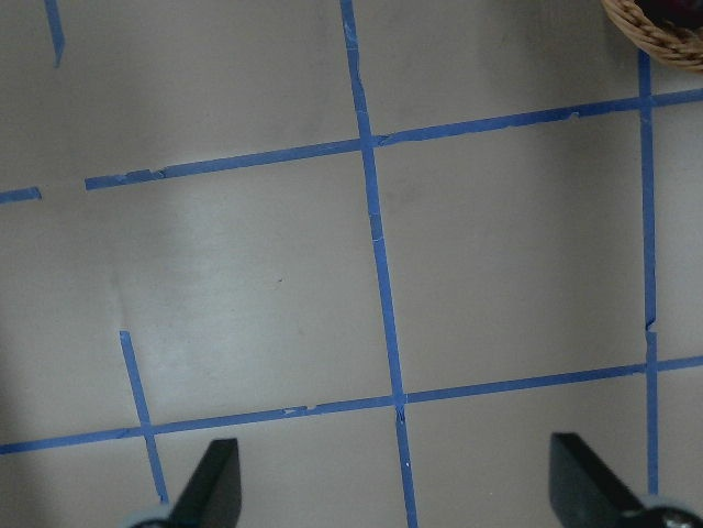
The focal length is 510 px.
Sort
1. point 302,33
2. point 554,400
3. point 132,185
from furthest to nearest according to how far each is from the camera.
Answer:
point 554,400
point 132,185
point 302,33

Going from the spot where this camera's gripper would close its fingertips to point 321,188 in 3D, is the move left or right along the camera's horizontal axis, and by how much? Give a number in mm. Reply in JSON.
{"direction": "left", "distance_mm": 40}

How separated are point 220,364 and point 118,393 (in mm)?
104

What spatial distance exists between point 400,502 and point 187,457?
214mm

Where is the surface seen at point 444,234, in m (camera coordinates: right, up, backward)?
(0.080, 0.026, -0.451)

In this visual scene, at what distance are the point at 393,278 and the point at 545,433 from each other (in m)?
0.21

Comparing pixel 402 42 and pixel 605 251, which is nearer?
pixel 402 42

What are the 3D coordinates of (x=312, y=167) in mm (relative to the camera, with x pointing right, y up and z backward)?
(-36, 83, -440)

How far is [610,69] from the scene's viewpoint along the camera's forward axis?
1.379 ft

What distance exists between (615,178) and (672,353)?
0.571ft

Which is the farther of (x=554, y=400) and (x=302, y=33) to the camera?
(x=554, y=400)

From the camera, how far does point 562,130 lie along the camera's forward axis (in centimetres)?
43.1

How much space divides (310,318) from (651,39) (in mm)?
342

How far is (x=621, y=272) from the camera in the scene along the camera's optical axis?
0.46 m

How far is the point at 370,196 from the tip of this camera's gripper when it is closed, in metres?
0.31

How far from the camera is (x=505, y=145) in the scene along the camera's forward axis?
0.43 meters

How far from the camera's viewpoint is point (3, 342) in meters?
0.48

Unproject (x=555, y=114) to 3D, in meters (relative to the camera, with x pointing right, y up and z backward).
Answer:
(0.169, 0.125, -0.429)

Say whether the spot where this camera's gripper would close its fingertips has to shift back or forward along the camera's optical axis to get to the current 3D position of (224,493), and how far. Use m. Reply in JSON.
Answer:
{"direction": "back", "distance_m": 0.030}

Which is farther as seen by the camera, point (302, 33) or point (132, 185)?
point (132, 185)

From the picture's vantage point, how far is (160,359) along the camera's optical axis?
0.48 m

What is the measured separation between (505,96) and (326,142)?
15.4 centimetres

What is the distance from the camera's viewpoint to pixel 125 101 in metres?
0.43

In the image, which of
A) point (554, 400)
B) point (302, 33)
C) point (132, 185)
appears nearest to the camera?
point (302, 33)

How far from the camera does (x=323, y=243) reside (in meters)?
0.45

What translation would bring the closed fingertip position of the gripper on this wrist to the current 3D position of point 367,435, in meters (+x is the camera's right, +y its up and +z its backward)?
(0.001, -0.107, -0.332)

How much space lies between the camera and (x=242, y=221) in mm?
451
